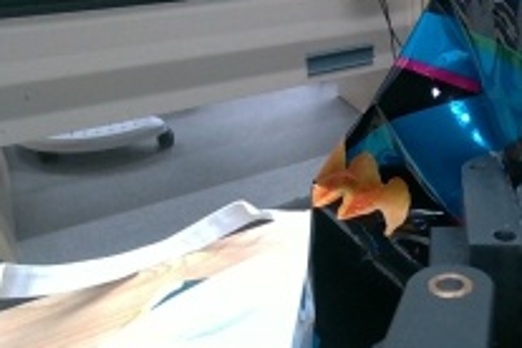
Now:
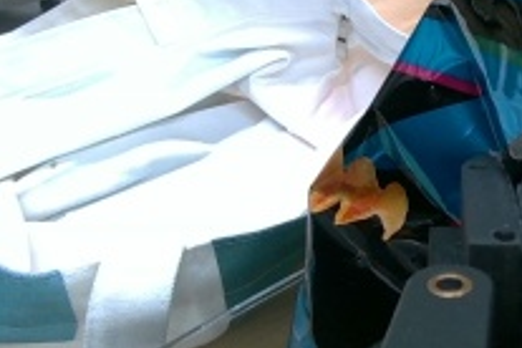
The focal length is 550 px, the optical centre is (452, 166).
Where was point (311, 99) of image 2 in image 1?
hidden
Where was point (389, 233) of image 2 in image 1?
moved
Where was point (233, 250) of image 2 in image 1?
out of view
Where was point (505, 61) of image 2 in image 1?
moved
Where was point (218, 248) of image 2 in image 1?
out of view
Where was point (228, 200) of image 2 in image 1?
out of view
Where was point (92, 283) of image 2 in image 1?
out of view
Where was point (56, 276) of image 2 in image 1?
out of view
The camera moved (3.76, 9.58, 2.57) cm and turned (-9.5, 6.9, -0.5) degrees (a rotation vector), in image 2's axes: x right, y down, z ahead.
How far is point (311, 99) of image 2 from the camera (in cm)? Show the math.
Same point in image 1: hidden, so can't triangulate
Estimated depth: about 40.0 cm
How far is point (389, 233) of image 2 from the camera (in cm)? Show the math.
Same point in image 1: it moved, so can't triangulate
Estimated depth: about 13.6 cm
